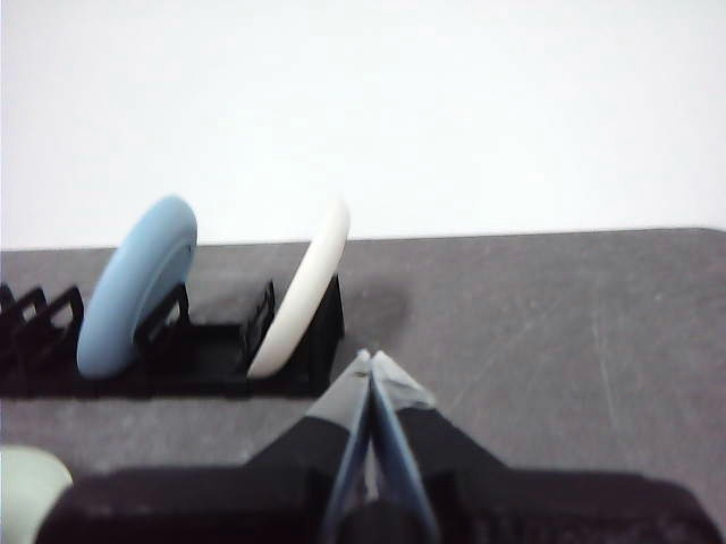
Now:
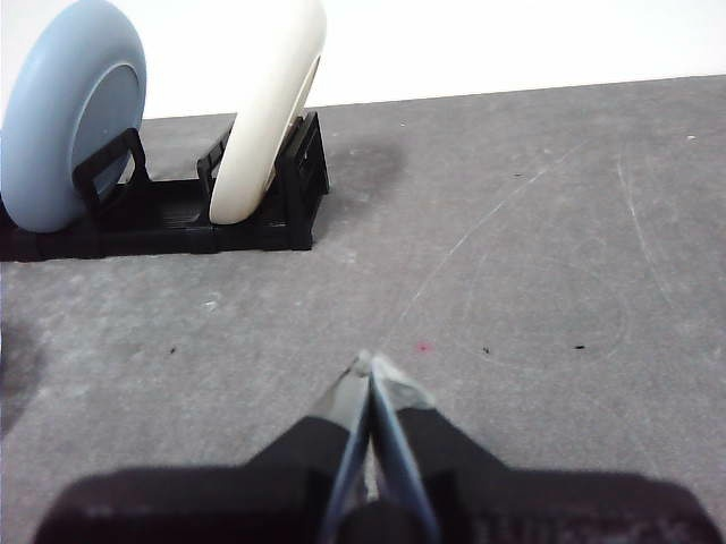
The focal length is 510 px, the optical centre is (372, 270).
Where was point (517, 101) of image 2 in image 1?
[509, 246]
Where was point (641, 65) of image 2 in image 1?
[617, 217]
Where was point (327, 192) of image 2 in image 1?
[342, 336]
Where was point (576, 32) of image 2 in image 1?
[559, 189]
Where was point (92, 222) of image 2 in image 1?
[144, 369]
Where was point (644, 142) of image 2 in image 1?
[618, 299]
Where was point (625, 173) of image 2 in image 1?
[600, 333]
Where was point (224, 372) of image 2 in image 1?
hidden
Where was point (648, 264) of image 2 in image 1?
[615, 432]
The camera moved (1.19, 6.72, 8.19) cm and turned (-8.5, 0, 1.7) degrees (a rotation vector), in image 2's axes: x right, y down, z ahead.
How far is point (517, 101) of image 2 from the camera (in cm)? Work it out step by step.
In image 1: (509, 246)
Lens distortion: small
With the camera's turn undone = (509, 246) rotated by (8.5, 0, -1.7) degrees = (510, 165)
Parallax in y = 165 - 101 = 64 px
Pixels from centre = 165 - 270 = -105 px
Depth = (focal length × move down - pixels from centre × move ahead) / parallax = (510 × 6.72 - (-105) × 8.19) / 64 = (3427.2 - (-859.95)) / 64 = 4287.15 / 64 = 67.0 cm
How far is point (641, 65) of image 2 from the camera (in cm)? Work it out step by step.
In image 1: (617, 217)
Lens distortion: small
With the camera's turn undone = (617, 217) rotated by (8.5, 0, -1.7) degrees = (621, 131)
Parallax in y = 131 - 65 = 66 px
Pixels from centre = 131 - 270 = -139 px
Depth = (focal length × move down - pixels from centre × move ahead) / parallax = (510 × 6.72 - (-139) × 8.19) / 66 = (3427.2 - (-1138.41)) / 66 = 4565.61 / 66 = 69.2 cm
